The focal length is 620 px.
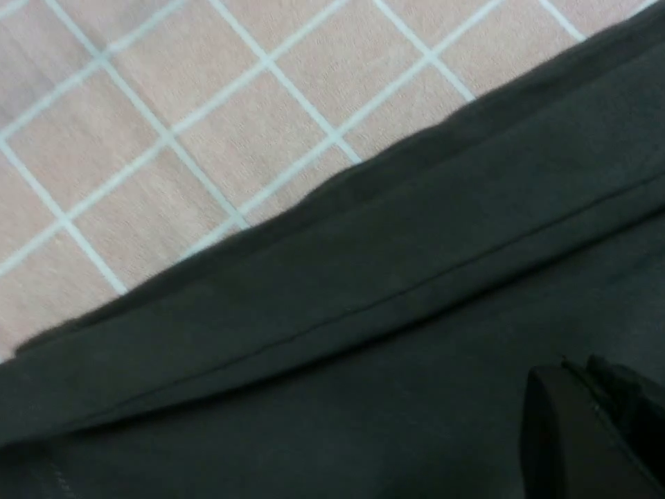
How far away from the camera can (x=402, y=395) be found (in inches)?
7.77

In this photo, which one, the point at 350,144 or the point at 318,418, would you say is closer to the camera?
the point at 318,418

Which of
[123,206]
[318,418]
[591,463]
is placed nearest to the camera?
[591,463]

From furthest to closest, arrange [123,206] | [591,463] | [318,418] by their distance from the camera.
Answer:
[123,206] > [318,418] > [591,463]

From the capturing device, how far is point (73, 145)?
226 mm

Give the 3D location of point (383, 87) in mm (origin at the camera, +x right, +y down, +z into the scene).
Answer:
(19, -59, 230)

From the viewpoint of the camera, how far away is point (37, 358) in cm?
20.5

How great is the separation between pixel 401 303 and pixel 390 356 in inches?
0.71

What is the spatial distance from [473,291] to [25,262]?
0.15m

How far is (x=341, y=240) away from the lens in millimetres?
203

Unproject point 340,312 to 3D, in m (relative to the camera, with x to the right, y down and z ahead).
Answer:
(0.003, 0.020, 0.198)

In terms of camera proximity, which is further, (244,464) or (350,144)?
(350,144)

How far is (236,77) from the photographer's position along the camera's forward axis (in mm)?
231

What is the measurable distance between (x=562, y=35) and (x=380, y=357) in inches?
5.44

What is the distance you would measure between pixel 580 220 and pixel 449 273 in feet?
0.16

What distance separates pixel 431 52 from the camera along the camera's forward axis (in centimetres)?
23.3

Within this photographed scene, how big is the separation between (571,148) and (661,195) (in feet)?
0.11

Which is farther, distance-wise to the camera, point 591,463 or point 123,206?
point 123,206

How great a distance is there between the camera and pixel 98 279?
0.713 feet

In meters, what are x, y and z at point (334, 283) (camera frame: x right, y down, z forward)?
(0.001, 0.011, 0.200)

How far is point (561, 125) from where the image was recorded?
0.695 feet

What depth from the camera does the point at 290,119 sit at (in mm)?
228

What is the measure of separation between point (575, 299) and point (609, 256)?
0.02 metres
